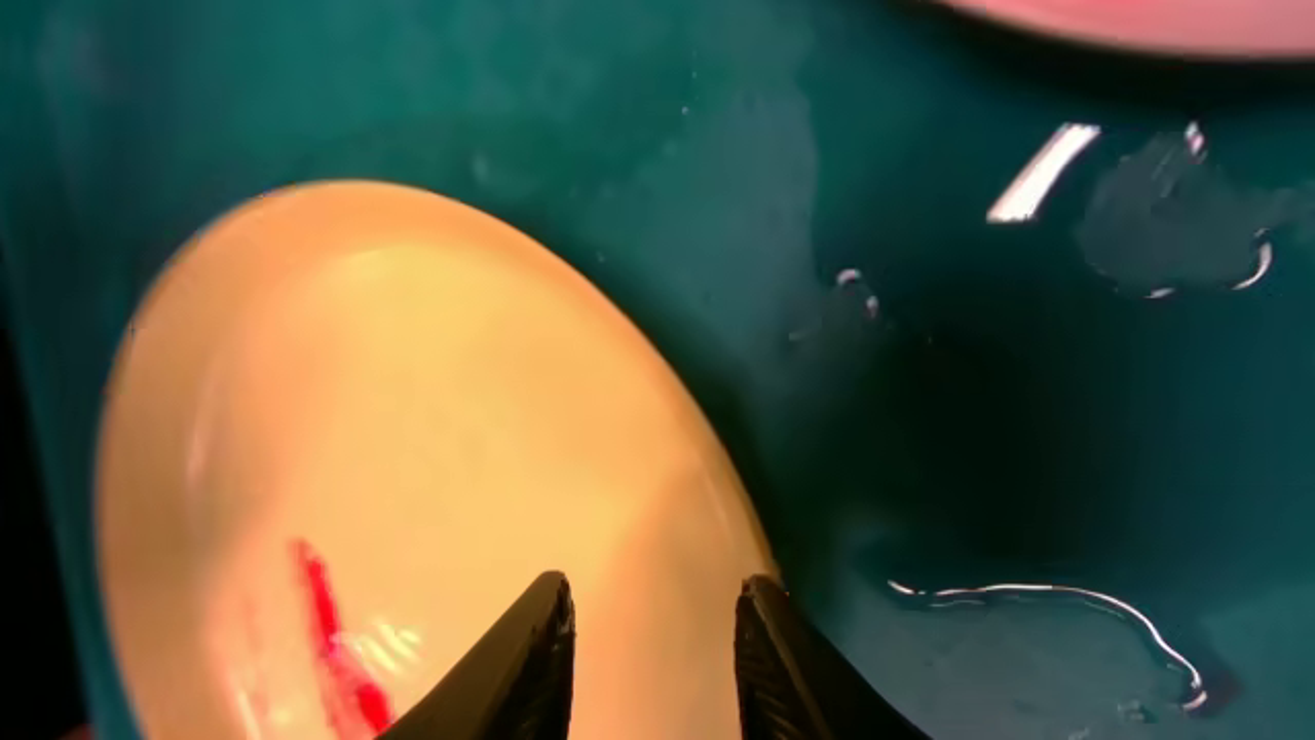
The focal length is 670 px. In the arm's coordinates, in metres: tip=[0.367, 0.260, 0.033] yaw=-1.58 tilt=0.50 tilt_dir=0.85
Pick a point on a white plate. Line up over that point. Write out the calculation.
White plate: at (403, 420)
Spot straight below the gripper: (720, 533)
Gap right in the image ≈ -0.077 m
Gap up in the image ≈ 0.016 m
Image right, in the arm's axes = (cos(yaw), sin(yaw)) = (cos(-1.58), sin(-1.58)) = (-0.009, -1.000)
Image up, in the arm's axes = (-sin(yaw), cos(yaw)) = (1.000, -0.009)
Move = gap right × image right + gap up × image up = -0.077 × (-0.009, -1.000) + 0.016 × (1.000, -0.009) = (0.017, 0.077) m
New position = tip + move = (0.367, 0.260) + (0.017, 0.077) = (0.384, 0.337) m
Distance to move = √(0.017² + 0.077²) = 0.079 m
Lined up to begin with (within 0.02 m)? 0.079 ≥ 0.02, so no
